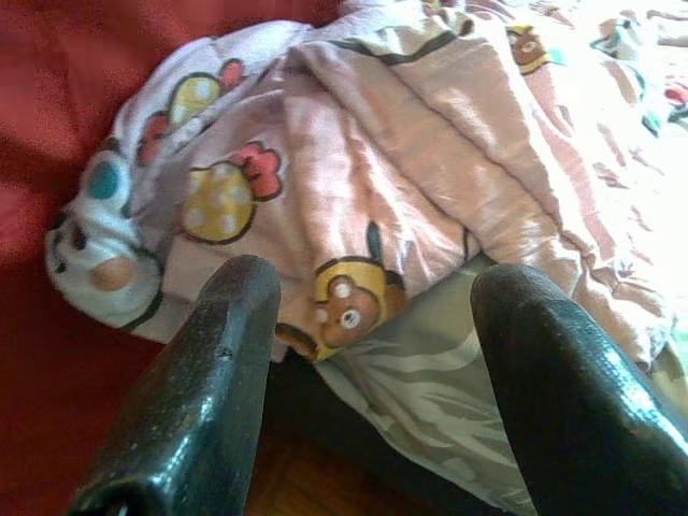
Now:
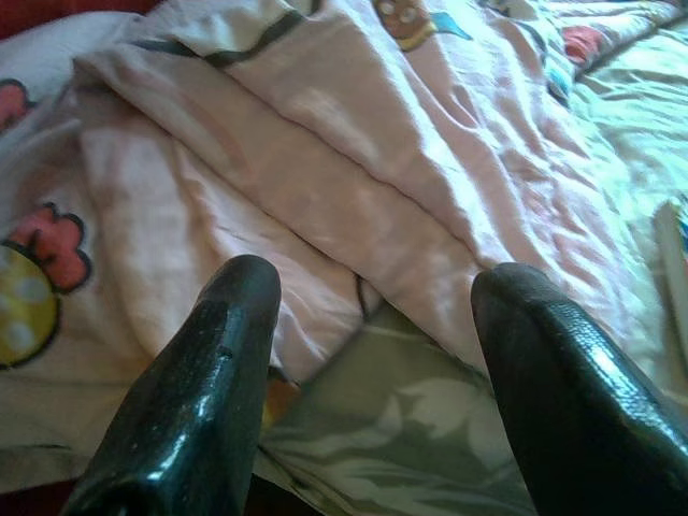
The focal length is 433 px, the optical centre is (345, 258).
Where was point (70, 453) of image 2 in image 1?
hidden
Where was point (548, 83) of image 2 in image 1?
[643, 116]
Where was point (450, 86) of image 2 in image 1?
[556, 105]
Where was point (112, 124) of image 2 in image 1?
[306, 94]
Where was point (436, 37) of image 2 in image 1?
[549, 66]
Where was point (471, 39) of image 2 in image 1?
[578, 72]
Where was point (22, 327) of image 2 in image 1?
[230, 218]
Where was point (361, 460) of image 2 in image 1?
[437, 382]
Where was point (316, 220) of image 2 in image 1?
[440, 183]
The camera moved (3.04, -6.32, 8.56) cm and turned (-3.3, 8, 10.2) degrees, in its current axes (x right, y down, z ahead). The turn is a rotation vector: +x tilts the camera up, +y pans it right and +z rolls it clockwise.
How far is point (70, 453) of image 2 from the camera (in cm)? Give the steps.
Match in image 1: hidden, so can't triangulate
Depth ~ 25.6 cm
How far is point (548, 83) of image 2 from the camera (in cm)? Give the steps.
Match in image 1: (643, 116)
Lens distortion: small
Corrected for the turn = (643, 116) rotated by (3.3, -8, -10.2) degrees = (538, 57)
Disparity in y = 57 - 83 = -26 px
Pixels from centre = 57 - 258 = -201 px
Depth = (focal length * move down - pixels from centre * move ahead) / disparity = (433 * (-6.32) - (-201) * 8.56) / (-26) = (-2736.56 - (-1720.56)) / (-26) = -1016 / (-26) = 39.1 cm
